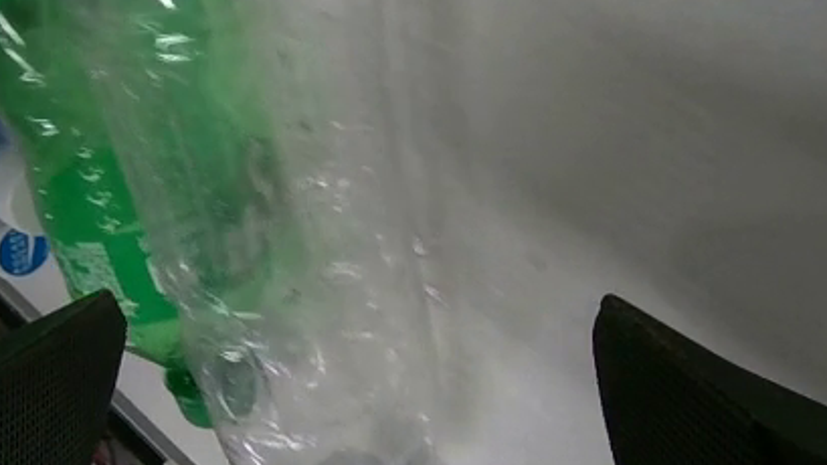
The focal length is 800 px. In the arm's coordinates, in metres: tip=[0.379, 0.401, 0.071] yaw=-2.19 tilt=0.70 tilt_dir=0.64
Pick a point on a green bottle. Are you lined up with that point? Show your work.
Green bottle: at (29, 73)
Where the gripper would land if lowered straight down: (502, 178)
Error right in the picture ≈ -0.106 m
Error up in the picture ≈ 0.011 m
Picture right, in the arm's axes = (cos(yaw), sin(yaw)) = (cos(-2.19), sin(-2.19)) = (-0.580, -0.814)
Picture up, in the arm's axes = (-sin(yaw), cos(yaw)) = (0.814, -0.580)
Move = error right × picture right + error up × picture up = -0.106 × (-0.580, -0.814) + 0.011 × (0.814, -0.580) = (0.070, 0.080) m
Target = tip + move = (0.379, 0.401) + (0.070, 0.080) = (0.449, 0.481) m
Distance to move = √(0.070² + 0.080²) = 0.106 m
Lined up (within 0.02 m)? 0.106 ≥ 0.02, so no
